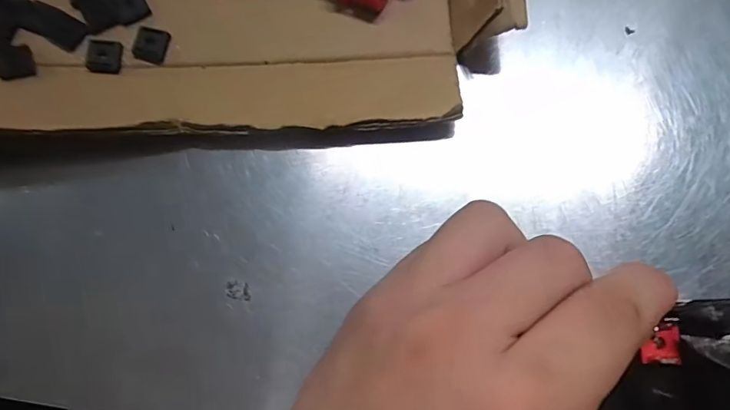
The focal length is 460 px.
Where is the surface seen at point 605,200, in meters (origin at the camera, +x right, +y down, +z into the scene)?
(0.209, -0.004, 0.398)

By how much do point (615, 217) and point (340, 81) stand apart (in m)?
0.309

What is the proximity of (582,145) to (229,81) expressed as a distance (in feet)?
1.049

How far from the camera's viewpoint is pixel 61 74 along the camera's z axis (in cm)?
19.5

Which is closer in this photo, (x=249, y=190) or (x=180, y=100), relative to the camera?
(x=180, y=100)

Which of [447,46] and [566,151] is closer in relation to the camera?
[447,46]

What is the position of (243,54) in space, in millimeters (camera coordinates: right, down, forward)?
(-54, -67, 203)

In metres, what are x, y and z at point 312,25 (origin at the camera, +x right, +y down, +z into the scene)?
(-0.024, -0.080, 0.205)

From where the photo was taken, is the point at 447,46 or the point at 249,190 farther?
the point at 249,190

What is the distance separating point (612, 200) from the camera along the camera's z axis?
39.5 centimetres

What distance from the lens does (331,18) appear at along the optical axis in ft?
0.677

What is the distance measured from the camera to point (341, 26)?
0.205 m

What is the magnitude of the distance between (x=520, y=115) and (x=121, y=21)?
12.63 inches

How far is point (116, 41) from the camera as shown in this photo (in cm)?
20.0

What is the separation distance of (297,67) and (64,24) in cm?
10.4

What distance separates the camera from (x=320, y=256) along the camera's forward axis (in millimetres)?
452

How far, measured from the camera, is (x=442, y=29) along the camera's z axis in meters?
0.204

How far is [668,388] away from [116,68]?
243mm

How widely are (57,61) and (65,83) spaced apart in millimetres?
13

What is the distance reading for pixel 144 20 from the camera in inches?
7.95

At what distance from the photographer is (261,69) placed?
0.200m
